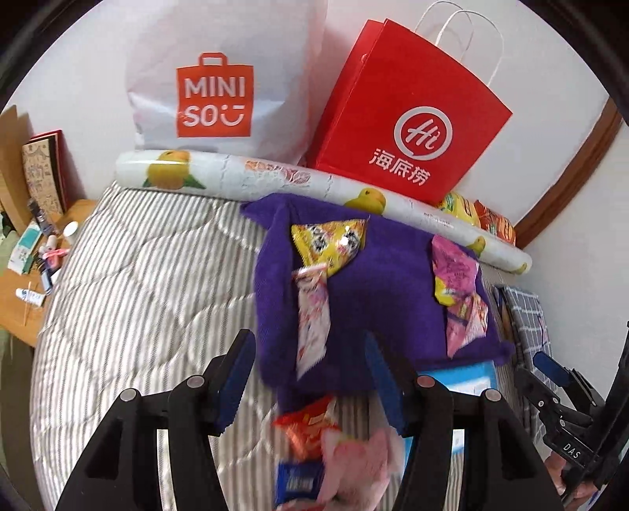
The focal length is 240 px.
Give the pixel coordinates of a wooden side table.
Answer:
(24, 315)

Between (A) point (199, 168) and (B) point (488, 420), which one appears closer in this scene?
(B) point (488, 420)

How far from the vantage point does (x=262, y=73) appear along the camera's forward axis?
0.559 ft

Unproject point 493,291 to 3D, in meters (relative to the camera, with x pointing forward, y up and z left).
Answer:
(0.386, -0.038, -0.372)

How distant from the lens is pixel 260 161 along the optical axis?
0.818 feet

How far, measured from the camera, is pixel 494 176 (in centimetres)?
42.1

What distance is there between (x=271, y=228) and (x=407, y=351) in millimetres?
200

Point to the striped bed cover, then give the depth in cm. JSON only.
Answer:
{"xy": [130, 299], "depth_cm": 18.3}

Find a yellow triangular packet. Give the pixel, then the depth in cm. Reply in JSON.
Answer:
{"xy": [328, 242], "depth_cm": 25.0}

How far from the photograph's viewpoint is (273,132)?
23.7 cm

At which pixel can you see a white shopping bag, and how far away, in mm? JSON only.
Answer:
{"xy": [220, 79], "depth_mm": 170}

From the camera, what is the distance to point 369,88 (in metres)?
0.208

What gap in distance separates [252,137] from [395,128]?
176mm

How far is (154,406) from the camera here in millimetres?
62

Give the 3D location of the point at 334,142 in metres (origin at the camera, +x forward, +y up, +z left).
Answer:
(0.278, 0.169, -0.031)

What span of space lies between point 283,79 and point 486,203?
0.581 meters

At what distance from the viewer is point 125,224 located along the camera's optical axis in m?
0.217

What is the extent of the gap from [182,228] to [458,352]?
375mm

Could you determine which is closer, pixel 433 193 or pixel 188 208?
pixel 188 208

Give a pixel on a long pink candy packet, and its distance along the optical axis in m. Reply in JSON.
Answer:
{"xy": [313, 315], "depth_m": 0.187}

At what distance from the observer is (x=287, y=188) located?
264 mm
